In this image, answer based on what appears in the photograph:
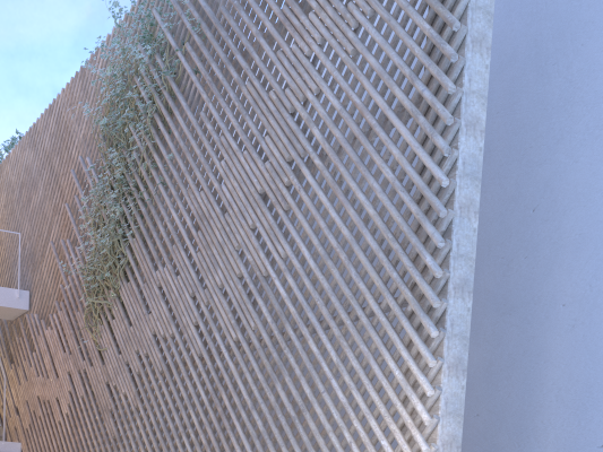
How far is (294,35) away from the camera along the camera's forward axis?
17.1 feet

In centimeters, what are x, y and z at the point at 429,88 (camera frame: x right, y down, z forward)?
(50, -49, 430)

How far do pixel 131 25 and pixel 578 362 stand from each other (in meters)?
4.11

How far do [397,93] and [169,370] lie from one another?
243 cm

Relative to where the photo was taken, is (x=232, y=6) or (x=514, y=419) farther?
(x=232, y=6)

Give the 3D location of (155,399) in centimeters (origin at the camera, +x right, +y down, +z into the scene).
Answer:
(-91, 100, 599)

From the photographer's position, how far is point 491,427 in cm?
496

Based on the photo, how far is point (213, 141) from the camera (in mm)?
5971

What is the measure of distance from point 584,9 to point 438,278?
1.76m

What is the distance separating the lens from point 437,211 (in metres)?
3.98

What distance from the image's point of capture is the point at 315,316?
458 cm

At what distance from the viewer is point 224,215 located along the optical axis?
559cm

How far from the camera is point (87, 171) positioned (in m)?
7.64

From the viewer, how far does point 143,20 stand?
6978mm

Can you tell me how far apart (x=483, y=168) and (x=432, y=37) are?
146 centimetres

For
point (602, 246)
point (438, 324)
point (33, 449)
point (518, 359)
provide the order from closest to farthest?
point (438, 324)
point (602, 246)
point (518, 359)
point (33, 449)

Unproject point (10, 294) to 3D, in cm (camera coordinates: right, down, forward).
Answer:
(-255, 54, 863)

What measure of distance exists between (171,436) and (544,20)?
2889 mm

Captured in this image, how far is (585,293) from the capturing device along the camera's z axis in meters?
4.60

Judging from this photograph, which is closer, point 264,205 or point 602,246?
point 602,246

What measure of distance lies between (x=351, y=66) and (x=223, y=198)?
3.86ft

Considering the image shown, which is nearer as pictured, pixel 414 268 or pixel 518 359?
pixel 414 268

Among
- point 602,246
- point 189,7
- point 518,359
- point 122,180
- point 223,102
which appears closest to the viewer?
point 602,246
